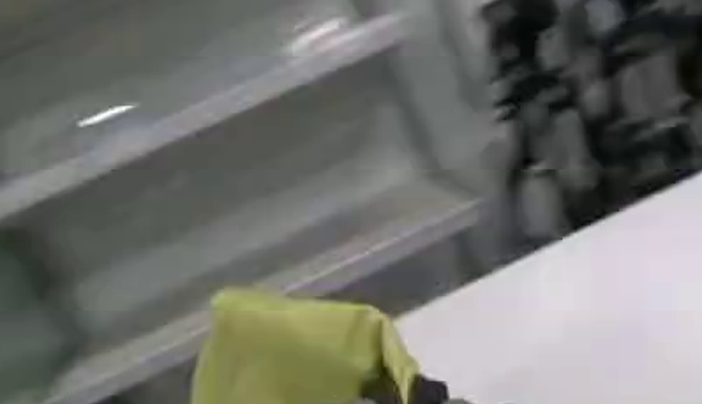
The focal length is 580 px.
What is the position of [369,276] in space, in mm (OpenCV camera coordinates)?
(47, 186, 1439)

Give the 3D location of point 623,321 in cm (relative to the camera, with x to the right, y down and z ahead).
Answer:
(22.2, 9.7, 45.9)

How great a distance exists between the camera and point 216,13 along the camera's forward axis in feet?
4.489

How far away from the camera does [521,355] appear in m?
0.471

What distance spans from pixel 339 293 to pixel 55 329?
0.644 m

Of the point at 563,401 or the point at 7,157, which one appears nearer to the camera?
the point at 563,401

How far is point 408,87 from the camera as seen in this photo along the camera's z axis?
1373 mm

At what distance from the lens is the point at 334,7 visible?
1.410 metres

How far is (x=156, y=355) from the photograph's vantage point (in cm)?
103.0

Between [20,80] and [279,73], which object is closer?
[279,73]

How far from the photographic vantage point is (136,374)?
40.45 inches

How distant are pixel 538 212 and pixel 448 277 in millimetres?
275

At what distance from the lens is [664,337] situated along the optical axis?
1.375ft

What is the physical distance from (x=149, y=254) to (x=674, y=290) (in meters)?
1.167

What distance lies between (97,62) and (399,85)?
2.242 ft

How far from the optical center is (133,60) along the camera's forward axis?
135.1 centimetres

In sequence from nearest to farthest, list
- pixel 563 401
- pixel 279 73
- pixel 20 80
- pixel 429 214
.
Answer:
pixel 563 401 → pixel 279 73 → pixel 429 214 → pixel 20 80

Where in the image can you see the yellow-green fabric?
(281, 366)
